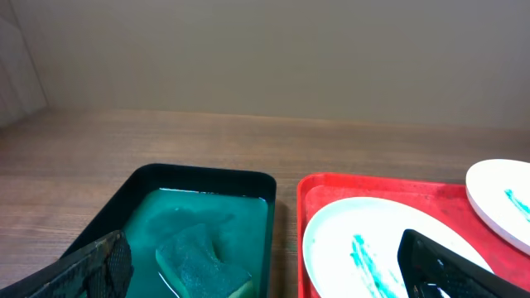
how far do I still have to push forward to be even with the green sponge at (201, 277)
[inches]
3.6in

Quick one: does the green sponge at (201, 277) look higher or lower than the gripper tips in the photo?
lower

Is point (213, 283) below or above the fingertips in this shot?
below

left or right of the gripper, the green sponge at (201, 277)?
left

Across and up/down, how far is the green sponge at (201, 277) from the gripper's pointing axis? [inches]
2.2in left / 5.2in down

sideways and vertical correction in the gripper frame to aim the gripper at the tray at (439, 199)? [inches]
9.8in right / 6.3in down

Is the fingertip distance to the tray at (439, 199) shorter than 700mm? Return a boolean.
true

